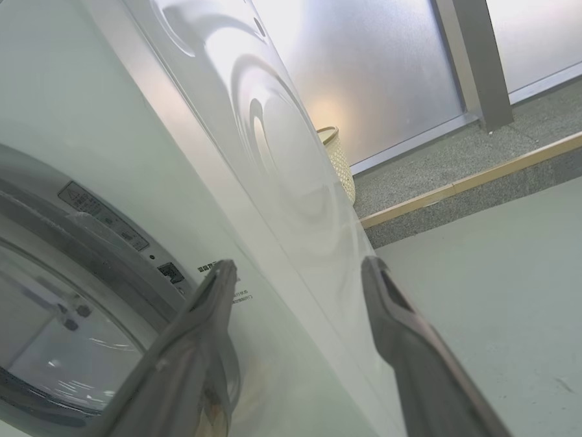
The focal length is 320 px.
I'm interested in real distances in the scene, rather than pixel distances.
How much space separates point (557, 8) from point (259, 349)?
4.265 feet

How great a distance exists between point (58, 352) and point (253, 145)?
433 millimetres

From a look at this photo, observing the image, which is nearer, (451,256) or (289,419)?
(289,419)

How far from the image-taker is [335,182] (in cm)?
62.3

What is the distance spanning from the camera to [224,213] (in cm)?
25.0

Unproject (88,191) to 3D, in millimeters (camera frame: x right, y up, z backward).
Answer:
(-161, 21, -255)

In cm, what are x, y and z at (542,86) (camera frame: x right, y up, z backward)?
(81.4, 43.0, -100.1)

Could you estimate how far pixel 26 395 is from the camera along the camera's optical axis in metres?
0.45

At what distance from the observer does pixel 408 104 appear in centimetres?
116.2

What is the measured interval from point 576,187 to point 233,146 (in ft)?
3.10

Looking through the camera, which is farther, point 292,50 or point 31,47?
point 292,50

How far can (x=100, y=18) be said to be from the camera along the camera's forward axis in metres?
0.20

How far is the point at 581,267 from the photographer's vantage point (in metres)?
0.62

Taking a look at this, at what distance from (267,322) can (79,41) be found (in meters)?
0.26

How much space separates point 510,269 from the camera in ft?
2.31

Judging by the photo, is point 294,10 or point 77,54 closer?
point 77,54

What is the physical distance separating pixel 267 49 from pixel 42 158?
37.3cm

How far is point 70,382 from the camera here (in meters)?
0.47

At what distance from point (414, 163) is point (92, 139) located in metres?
1.06

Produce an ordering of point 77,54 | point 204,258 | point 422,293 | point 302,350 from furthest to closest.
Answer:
point 422,293 > point 302,350 > point 204,258 > point 77,54

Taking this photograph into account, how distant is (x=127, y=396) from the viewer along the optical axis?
6.3 cm

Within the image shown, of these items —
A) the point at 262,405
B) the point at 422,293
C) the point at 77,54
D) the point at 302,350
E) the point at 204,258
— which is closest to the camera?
the point at 77,54

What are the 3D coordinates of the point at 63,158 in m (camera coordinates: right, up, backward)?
(-0.173, 0.046, -0.243)
